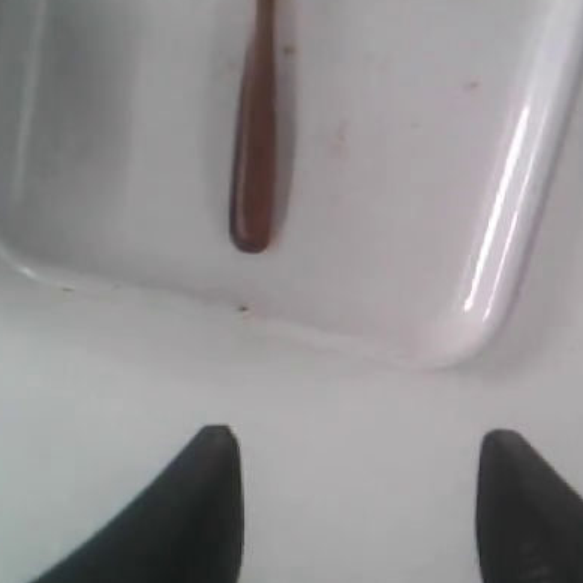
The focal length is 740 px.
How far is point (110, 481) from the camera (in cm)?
29.4
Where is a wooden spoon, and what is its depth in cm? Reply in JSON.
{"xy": [254, 167], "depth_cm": 26.8}
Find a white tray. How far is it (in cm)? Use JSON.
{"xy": [424, 104], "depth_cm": 28.5}
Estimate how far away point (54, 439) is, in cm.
29.1
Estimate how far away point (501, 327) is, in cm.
29.4
